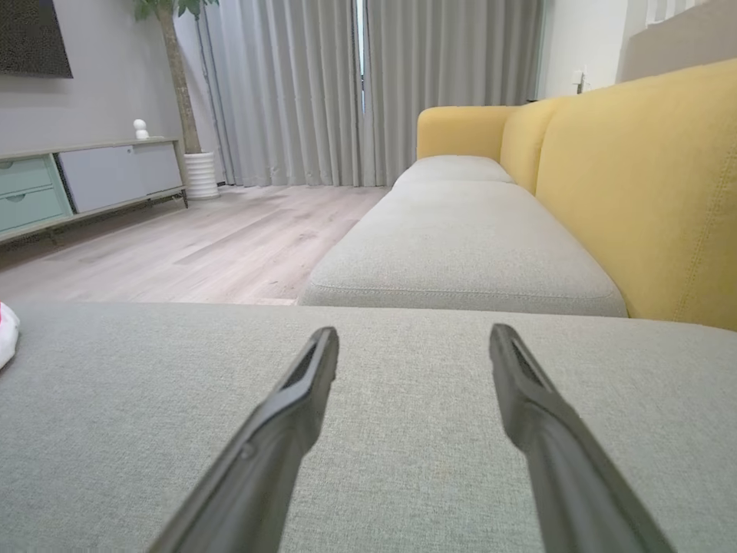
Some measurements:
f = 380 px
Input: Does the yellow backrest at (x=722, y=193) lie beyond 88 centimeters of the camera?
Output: No.
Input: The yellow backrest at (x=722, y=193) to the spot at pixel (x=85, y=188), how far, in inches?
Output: Around 104.7 inches, point to point.
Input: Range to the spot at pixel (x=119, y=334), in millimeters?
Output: Roughly 430 millimeters.
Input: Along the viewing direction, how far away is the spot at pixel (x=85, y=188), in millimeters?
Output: I'd say 2200 millimeters.
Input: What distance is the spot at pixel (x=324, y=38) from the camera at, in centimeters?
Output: I'd estimate 339.1 centimeters.
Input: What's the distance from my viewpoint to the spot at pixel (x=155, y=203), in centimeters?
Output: The depth is 322.4 centimeters.
